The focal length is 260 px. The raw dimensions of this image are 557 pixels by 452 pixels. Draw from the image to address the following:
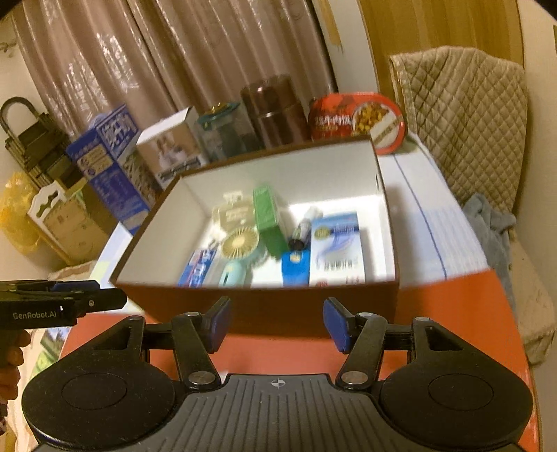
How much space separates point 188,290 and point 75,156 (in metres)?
0.444

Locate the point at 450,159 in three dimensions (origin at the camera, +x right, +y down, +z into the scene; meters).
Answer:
(0.438, -0.206, 0.532)

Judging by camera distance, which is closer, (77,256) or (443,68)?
(443,68)

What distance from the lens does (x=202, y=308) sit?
27.1cm

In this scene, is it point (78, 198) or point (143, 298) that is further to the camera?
point (78, 198)

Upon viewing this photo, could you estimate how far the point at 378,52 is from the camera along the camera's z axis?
440 millimetres

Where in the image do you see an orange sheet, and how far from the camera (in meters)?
[453, 303], 0.255 meters

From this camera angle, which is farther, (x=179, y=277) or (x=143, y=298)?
(x=179, y=277)

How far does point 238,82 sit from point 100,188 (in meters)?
1.087

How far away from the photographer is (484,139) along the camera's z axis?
0.479 meters

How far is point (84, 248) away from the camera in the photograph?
1.123m

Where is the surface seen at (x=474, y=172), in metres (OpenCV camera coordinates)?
(0.537, -0.186, 0.543)

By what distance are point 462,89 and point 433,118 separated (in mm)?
113

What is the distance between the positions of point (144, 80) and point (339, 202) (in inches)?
57.99

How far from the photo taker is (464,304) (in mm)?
247

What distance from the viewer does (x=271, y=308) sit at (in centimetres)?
23.7

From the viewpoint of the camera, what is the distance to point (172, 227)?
0.430 metres

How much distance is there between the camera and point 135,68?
1.116m
